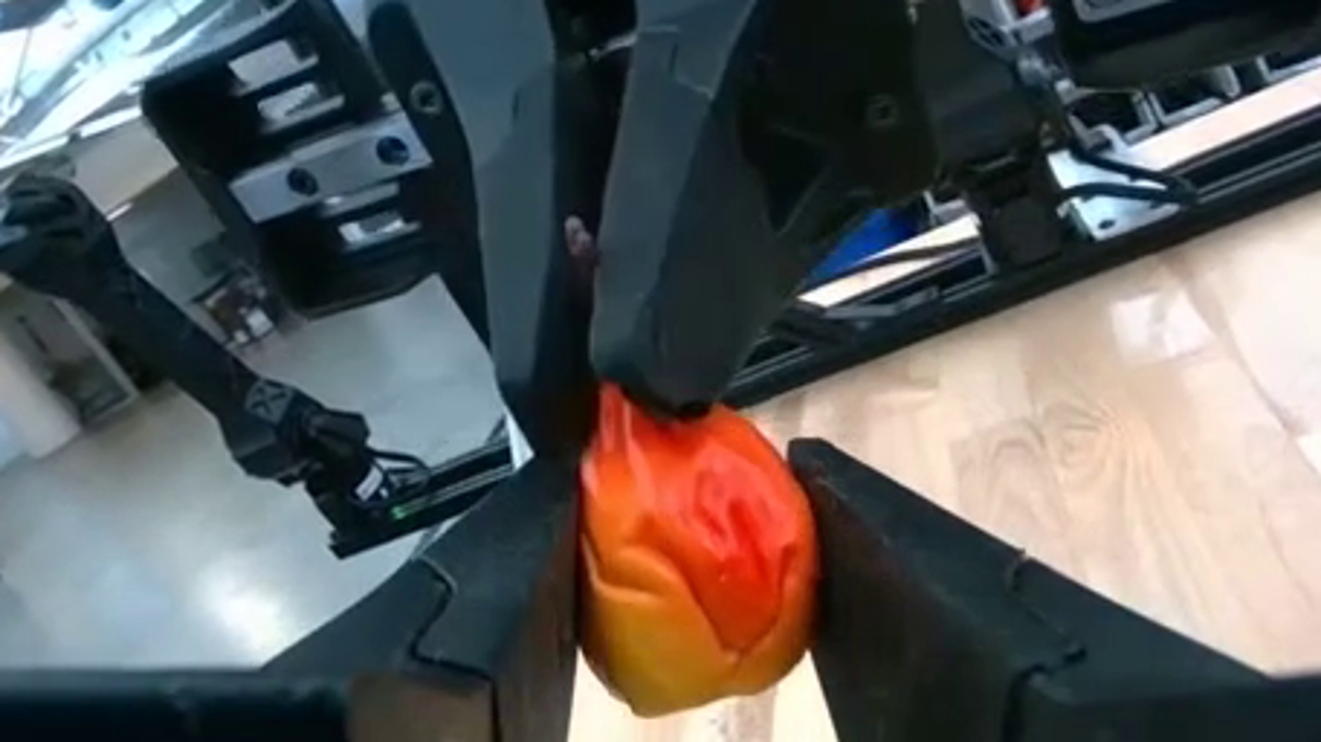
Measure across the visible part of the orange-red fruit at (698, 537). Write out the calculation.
Real size ≈ 2.7 cm
Edges: (698, 415), (698, 705)
Size in the image = 705 - 415 = 290 px
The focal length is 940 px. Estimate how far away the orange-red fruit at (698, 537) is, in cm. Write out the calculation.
Depth = focal length · real size / size in the image = 940 · 2.7 / 290 = 8.8 cm
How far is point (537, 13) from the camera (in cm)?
12.6
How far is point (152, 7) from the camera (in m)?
4.81
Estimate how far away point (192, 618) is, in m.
3.24
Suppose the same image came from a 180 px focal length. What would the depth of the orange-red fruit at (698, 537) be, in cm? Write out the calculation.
Depth = focal length · real size / size in the image = 180 · 2.7 / 290 = 1.7 cm
